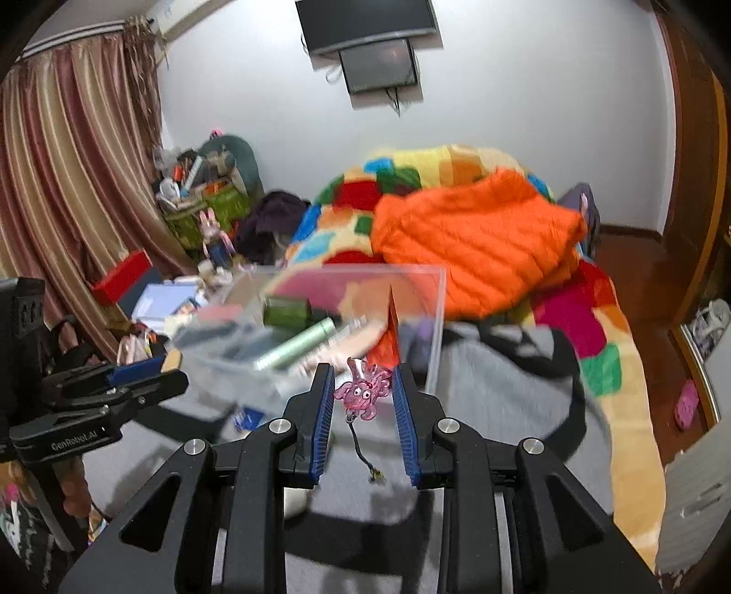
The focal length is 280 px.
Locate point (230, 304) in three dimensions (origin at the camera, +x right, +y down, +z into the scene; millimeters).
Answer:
(-162, 2, 329)

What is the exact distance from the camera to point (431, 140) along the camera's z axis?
1.44m

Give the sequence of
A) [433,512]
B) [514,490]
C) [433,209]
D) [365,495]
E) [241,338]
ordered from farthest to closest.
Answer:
[433,209], [241,338], [365,495], [433,512], [514,490]

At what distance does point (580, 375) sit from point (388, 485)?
0.20 meters

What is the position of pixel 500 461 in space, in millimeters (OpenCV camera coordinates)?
(40, 45, 64)

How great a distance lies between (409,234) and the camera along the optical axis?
582mm

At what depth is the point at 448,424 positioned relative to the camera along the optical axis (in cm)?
7.7

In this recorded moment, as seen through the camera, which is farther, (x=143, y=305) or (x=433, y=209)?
(x=143, y=305)

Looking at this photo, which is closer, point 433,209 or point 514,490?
point 514,490

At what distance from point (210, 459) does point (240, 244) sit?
3.573 feet

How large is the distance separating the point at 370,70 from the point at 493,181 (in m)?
1.19

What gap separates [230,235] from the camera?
1.25 meters

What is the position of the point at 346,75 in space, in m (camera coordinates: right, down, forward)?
(-0.073, -1.275, 1.201)

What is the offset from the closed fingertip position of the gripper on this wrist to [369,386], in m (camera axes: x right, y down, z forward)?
(0.003, 0.001, -0.005)

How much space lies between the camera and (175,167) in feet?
5.23

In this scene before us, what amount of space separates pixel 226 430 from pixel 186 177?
78.95 inches

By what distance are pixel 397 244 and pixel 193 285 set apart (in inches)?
29.11

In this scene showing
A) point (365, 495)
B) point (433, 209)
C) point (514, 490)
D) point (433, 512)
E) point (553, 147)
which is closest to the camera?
point (514, 490)

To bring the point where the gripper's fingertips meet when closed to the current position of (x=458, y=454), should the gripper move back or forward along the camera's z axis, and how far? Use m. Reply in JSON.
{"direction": "back", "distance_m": 0.064}

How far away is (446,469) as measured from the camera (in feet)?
0.21

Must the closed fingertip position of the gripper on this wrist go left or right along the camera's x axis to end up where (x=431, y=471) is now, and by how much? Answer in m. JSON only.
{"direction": "right", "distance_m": 0.018}

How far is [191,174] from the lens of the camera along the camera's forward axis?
153.9cm

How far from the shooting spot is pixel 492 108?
120.0 cm

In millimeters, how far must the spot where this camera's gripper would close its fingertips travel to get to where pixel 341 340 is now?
182

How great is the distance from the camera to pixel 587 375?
1.123 feet

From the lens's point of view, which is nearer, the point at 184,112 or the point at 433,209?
the point at 433,209

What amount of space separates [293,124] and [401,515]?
1.92 metres
